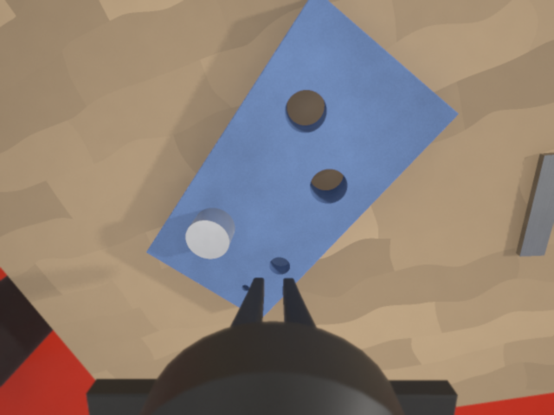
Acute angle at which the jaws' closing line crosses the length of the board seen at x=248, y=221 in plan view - 55°
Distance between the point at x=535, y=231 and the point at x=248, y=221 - 17 centimetres
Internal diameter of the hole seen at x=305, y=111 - 2 centimetres
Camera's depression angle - 65°
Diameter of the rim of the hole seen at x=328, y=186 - 2 centimetres
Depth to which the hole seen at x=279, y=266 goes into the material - 1 centimetre
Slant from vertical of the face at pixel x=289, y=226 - 90°
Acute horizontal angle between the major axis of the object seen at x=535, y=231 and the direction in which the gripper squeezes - 83°
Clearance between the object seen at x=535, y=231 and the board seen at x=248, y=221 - 6 centimetres
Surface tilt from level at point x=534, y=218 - 1°
